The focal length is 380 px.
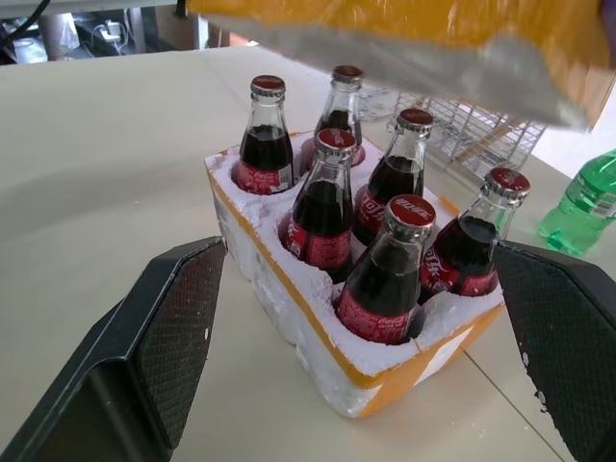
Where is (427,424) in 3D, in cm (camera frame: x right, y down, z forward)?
(9.8, 15.5, 29.9)

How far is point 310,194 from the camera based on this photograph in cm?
27.4

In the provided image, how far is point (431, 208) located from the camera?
0.696 ft

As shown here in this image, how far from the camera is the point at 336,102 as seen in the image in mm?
347

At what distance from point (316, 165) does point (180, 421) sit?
212mm

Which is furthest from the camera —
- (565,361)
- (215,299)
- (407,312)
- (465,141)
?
(465,141)

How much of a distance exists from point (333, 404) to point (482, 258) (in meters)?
0.155

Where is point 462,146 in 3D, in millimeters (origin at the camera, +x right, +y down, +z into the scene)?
(237, -125, 566)

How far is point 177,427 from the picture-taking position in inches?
2.71

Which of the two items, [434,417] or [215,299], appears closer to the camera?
[215,299]

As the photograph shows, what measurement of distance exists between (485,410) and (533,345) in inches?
11.06

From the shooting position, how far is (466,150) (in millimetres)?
551

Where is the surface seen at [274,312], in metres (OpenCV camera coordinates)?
(-0.025, 0.070, 0.324)

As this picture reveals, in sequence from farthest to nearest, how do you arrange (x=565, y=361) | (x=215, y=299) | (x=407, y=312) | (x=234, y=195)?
1. (x=234, y=195)
2. (x=407, y=312)
3. (x=215, y=299)
4. (x=565, y=361)

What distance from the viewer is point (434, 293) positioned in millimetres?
288

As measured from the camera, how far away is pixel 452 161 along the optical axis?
0.569m

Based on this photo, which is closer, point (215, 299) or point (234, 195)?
point (215, 299)

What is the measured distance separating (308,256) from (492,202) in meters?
0.134

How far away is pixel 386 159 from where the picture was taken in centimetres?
31.3

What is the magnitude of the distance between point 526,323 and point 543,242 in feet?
1.564

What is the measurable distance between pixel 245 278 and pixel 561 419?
13.00 inches

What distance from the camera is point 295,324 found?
0.965ft

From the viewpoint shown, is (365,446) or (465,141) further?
(465,141)
